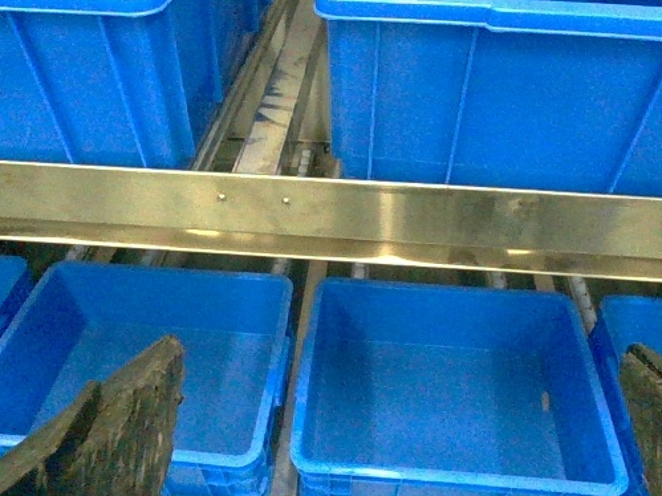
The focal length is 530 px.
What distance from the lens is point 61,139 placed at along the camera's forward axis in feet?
1.44

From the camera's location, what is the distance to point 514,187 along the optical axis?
0.44 m

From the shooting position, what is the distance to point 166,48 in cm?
41.1

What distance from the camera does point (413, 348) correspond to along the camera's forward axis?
0.90m

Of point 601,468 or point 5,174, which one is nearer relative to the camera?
point 5,174

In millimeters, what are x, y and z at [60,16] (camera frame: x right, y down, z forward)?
(-194, -166, 379)

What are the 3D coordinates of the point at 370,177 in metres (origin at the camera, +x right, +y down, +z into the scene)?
(0.034, -0.061, 0.453)

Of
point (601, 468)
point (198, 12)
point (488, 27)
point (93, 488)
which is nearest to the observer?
point (93, 488)

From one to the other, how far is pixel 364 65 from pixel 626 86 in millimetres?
191

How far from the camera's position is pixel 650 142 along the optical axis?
1.311 ft

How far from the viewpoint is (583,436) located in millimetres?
749

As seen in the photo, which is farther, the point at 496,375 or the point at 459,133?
the point at 496,375

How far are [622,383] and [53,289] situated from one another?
0.93m

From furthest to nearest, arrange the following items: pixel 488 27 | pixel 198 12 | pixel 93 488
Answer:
pixel 198 12, pixel 488 27, pixel 93 488

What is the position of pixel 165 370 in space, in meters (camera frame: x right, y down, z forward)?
(-0.028, 0.021, 0.092)

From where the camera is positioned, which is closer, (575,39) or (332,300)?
(575,39)

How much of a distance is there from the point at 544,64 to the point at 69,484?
38.4 centimetres

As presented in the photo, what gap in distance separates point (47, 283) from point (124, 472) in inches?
35.29

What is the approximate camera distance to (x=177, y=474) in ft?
2.35

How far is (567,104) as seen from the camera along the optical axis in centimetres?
38.4

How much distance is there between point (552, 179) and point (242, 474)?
1.793 ft

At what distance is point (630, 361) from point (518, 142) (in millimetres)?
343

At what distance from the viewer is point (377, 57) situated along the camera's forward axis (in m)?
0.38
